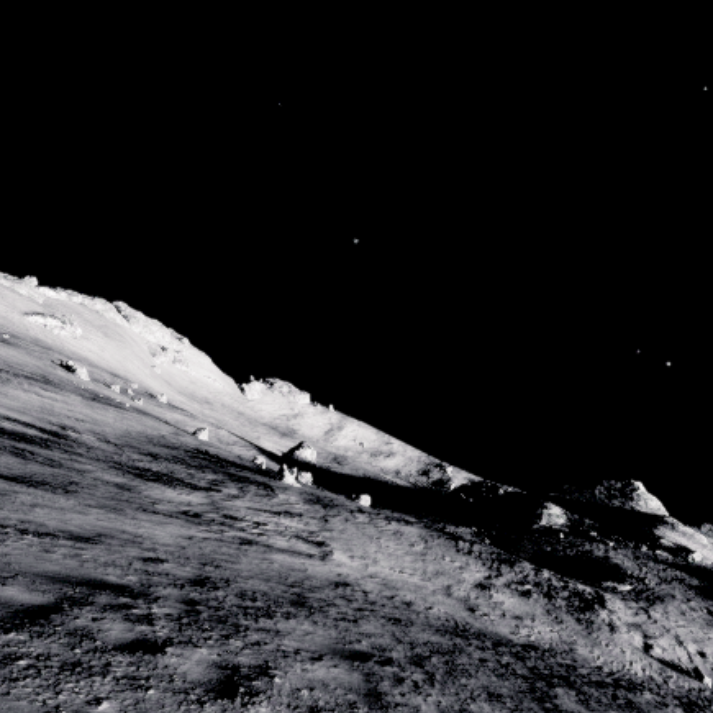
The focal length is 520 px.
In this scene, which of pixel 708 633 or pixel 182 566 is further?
pixel 708 633

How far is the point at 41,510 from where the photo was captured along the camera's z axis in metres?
10.0

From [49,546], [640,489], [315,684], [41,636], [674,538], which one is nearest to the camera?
[41,636]

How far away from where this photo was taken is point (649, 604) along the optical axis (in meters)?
31.6

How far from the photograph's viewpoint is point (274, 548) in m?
16.4

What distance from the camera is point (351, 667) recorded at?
7326 mm

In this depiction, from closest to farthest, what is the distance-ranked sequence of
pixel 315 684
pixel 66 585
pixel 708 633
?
pixel 315 684, pixel 66 585, pixel 708 633

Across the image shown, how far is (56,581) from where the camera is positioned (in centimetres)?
665

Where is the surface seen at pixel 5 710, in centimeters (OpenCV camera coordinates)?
(-248, 253, 363)

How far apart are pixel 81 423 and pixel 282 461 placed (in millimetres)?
46573

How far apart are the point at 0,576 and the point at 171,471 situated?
1838 cm

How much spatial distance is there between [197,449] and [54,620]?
33.7 metres

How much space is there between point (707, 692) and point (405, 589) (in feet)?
43.2

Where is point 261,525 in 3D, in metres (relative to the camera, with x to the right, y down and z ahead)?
(-3.51, 6.43, 19.28)

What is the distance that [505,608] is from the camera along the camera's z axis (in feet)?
67.3

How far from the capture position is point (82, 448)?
2101 cm

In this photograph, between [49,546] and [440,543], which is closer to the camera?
[49,546]

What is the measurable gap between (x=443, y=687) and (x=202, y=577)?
15.4ft

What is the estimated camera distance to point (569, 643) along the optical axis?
60.7 ft

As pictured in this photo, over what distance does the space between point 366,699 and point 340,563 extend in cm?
1267

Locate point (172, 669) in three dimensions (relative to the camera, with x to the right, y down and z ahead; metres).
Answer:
(-1.88, 3.26, 5.23)

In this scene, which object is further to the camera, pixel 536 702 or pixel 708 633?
pixel 708 633

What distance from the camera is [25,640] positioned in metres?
4.78
